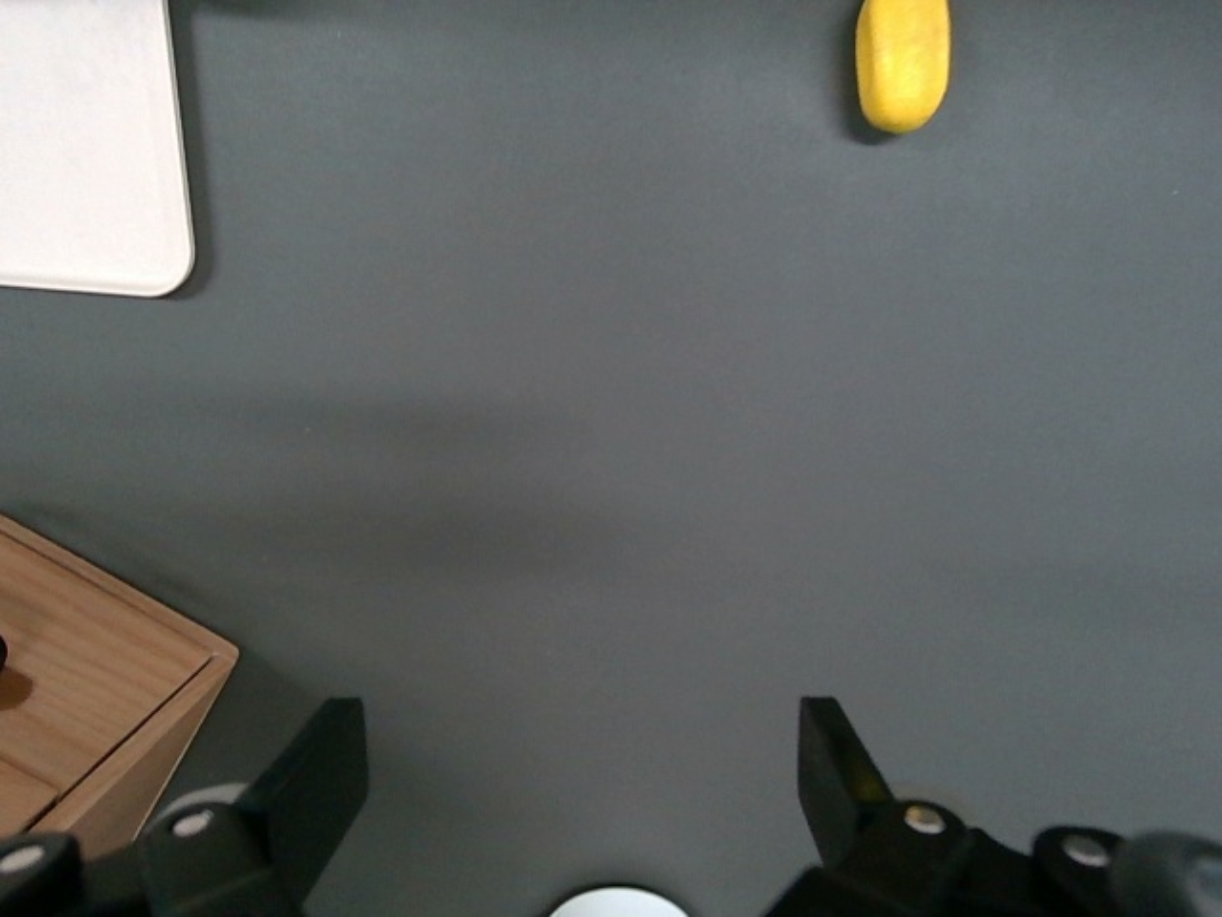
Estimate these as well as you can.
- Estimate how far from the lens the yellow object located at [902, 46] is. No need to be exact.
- 393 mm from the camera.
